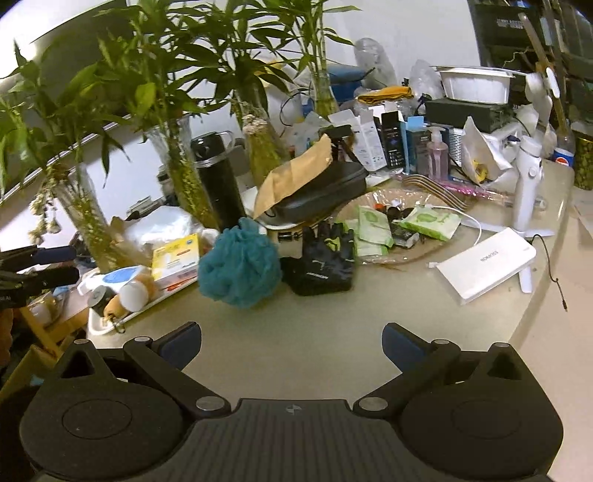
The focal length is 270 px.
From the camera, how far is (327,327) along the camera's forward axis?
0.357 metres

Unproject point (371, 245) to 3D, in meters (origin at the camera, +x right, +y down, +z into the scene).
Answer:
(0.126, -0.019, 0.430)

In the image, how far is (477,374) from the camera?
0.061 meters

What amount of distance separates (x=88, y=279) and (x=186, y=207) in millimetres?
311

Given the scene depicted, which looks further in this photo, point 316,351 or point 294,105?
point 294,105

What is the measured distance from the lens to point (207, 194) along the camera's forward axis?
0.499 metres

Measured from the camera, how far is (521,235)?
1.102 ft

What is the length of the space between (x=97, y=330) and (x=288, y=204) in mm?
458

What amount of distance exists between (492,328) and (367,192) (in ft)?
1.401

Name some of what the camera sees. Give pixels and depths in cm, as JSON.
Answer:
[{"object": "white wall", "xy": [400, 33], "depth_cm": 97.3}]

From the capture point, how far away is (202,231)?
1.883ft

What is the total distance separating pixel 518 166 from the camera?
0.985 feet

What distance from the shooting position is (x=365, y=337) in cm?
33.0

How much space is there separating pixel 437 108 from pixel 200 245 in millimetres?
700

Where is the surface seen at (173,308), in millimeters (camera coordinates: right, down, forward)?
(-213, 91, 459)

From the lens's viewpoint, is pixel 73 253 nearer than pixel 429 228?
Yes

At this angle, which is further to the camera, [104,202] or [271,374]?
[104,202]

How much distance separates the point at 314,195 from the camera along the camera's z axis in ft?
1.738
